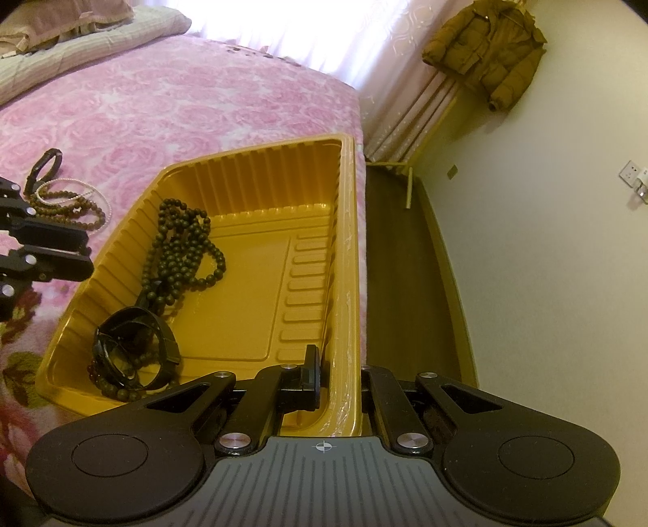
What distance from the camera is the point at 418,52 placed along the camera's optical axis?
131.3 cm

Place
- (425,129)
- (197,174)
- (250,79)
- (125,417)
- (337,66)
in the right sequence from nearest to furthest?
(125,417) < (197,174) < (250,79) < (337,66) < (425,129)

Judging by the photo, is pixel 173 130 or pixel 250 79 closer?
pixel 173 130

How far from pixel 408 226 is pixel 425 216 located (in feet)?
0.765

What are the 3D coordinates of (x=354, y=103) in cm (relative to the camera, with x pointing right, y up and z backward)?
(10.3, 60.9, -90.9)

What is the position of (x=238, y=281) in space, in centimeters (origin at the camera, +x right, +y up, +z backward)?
(-7.0, -0.1, -24.1)

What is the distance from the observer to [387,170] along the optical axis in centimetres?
195.5

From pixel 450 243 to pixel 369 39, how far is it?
4.209 feet

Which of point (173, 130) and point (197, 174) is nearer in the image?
point (197, 174)

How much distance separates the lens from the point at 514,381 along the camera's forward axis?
89.4 centimetres

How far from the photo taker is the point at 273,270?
243 millimetres

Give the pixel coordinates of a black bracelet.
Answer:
(134, 345)

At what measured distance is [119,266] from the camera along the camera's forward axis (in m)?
0.210

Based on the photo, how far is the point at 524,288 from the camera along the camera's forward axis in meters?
0.993

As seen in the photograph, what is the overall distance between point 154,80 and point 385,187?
1.573 m

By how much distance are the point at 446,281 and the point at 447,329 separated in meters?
0.280

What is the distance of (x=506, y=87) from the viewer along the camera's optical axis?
1159 millimetres

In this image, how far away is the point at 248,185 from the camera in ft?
0.954
